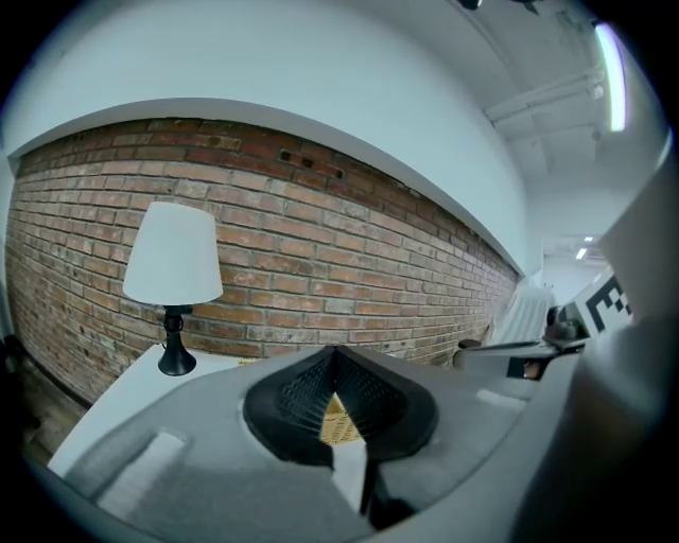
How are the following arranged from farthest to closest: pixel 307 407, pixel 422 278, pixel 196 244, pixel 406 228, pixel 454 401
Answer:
1. pixel 422 278
2. pixel 406 228
3. pixel 196 244
4. pixel 307 407
5. pixel 454 401

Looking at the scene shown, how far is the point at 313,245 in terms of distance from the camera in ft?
1.675

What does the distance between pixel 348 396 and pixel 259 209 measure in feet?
1.645

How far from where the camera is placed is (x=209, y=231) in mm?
260

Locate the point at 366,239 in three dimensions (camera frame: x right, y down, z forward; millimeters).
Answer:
(107, -114, 582)

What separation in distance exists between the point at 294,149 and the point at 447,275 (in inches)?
37.26

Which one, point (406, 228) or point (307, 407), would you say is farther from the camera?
point (406, 228)

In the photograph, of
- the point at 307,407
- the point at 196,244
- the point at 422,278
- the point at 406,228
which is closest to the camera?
the point at 307,407

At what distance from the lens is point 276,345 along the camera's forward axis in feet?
1.608

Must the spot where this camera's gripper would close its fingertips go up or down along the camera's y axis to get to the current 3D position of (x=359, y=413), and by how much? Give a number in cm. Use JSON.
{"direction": "down", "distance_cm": 2.9}

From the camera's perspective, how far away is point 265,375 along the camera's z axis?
62mm

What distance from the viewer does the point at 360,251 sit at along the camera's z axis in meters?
0.577

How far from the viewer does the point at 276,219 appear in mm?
459

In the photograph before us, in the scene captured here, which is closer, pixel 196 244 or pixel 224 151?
pixel 196 244

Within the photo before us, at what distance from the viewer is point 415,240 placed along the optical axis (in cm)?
67.9

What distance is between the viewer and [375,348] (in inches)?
25.60

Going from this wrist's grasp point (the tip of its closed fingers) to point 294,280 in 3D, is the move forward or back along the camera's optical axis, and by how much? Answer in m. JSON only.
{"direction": "forward", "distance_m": 0.387}

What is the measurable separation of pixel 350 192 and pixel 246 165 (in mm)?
357

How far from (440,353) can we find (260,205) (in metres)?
1.262

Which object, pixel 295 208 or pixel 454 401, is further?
pixel 295 208

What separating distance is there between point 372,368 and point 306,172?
1.845 ft

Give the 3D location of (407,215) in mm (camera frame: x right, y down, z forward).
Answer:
(309, -238, 652)

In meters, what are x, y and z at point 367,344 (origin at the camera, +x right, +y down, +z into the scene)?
(0.126, 0.312, 0.631)

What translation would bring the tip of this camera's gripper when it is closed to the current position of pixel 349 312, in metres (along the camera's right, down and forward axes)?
(0.036, 0.105, 0.472)

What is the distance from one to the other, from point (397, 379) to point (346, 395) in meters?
0.045

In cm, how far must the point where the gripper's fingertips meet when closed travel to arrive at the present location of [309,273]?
41.8

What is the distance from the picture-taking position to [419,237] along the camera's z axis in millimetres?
689
